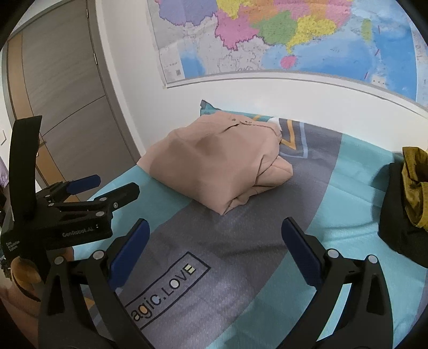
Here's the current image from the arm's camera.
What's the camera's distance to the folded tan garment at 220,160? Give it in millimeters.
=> About 250 mm.
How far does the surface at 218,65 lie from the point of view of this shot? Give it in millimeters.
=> About 385 mm.
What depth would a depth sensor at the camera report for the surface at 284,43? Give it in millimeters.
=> About 233 mm.
